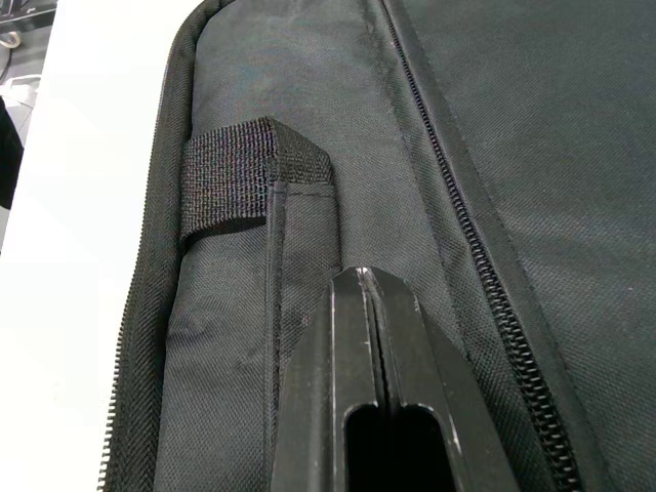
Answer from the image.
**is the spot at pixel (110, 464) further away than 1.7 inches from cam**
Yep

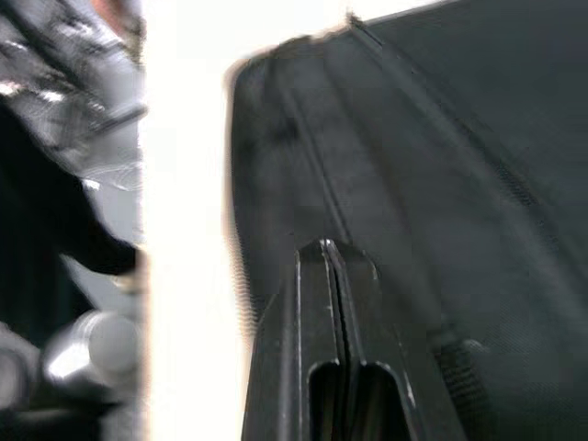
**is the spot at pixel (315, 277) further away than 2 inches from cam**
Yep

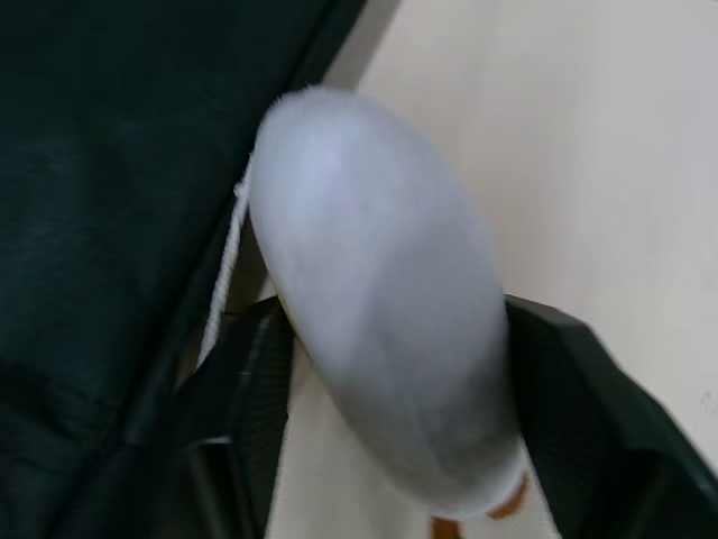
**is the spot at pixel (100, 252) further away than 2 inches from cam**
Yep

